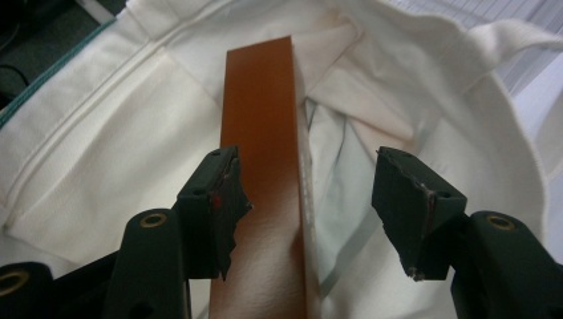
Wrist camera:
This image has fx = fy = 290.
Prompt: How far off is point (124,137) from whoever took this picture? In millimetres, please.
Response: Point (124,137) sits about 205 mm away.

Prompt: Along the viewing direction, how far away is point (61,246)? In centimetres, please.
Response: I'd say 18.3 cm.

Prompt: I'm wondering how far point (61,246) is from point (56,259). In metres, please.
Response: approx 0.010 m

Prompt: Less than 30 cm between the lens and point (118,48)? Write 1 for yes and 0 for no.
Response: 1

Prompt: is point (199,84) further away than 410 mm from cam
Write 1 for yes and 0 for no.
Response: 0

